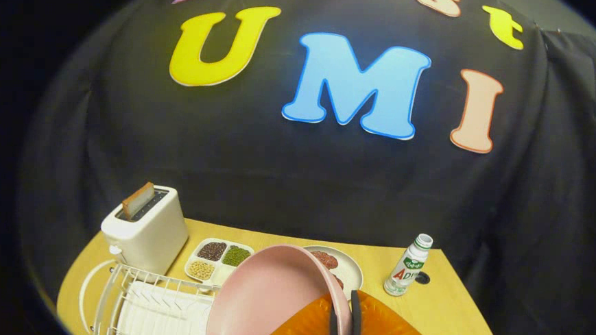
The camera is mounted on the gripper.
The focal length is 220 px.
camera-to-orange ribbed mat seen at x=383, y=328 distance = 72mm
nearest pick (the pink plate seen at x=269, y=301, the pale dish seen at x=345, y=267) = The pink plate
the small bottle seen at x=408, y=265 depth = 370mm
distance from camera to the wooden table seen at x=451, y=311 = 330mm
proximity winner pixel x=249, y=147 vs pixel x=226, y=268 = Pixel x=226, y=268
